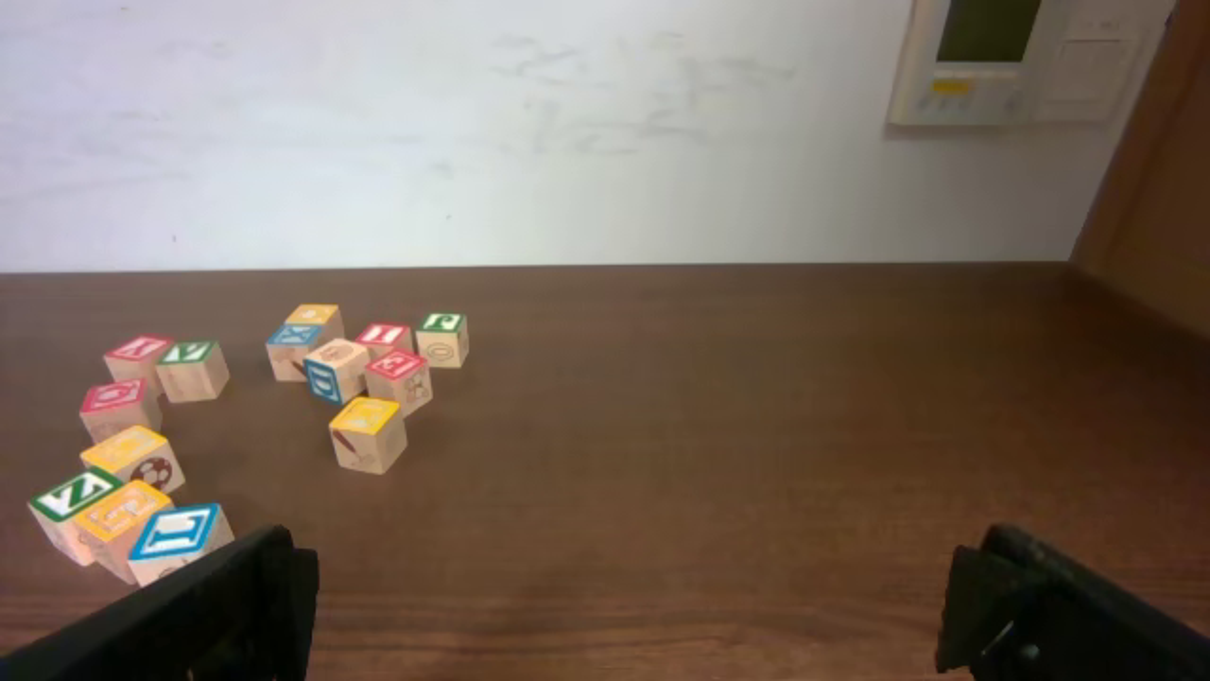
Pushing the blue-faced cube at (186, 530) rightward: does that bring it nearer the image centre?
Yes
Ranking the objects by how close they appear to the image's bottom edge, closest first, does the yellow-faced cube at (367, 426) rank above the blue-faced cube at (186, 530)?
No
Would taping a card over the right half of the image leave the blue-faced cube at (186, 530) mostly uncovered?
Yes
